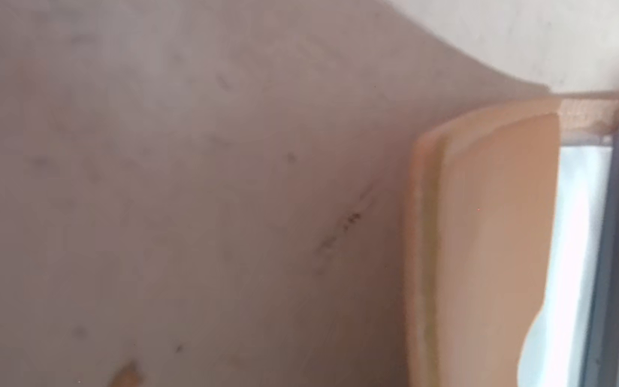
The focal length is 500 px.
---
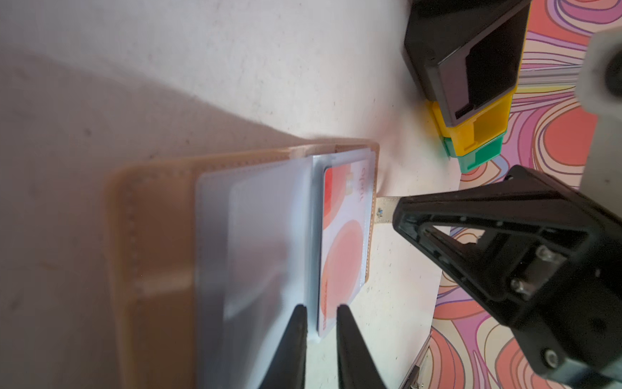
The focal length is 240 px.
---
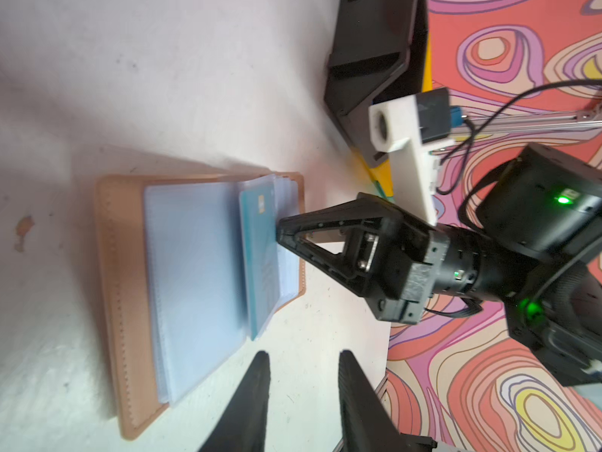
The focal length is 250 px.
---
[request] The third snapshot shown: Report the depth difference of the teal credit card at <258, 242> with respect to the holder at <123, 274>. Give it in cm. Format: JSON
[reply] {"estimate_cm": 6.2}
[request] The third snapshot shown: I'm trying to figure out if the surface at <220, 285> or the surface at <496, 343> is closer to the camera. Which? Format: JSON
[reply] {"estimate": "surface at <220, 285>"}
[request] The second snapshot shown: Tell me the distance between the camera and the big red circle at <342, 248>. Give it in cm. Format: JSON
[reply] {"estimate_cm": 14.7}
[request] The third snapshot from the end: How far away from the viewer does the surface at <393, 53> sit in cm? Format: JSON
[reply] {"estimate_cm": 7.1}
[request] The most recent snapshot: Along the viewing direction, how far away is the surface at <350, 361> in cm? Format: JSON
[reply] {"estimate_cm": 8.6}
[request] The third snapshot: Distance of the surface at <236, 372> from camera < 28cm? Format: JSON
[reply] {"estimate": true}
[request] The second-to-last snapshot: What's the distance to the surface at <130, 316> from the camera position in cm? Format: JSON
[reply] {"estimate_cm": 6.7}
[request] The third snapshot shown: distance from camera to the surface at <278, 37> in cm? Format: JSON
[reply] {"estimate_cm": 17.6}
